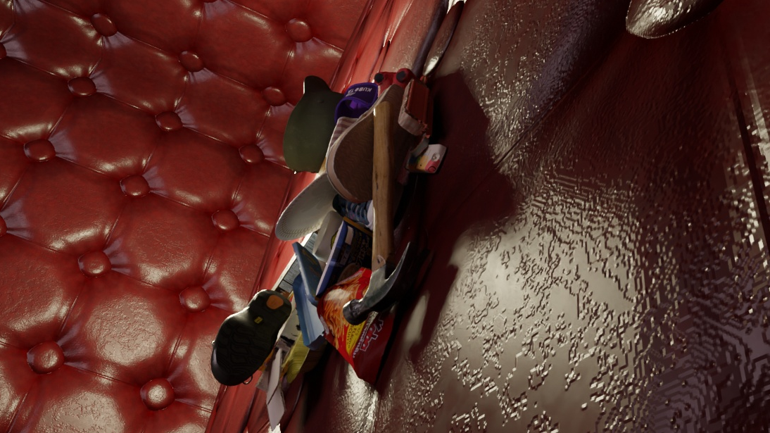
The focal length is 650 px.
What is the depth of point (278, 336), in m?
1.319
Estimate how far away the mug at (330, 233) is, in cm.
117.6
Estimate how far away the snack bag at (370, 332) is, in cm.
86.3
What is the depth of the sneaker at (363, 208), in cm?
104.4
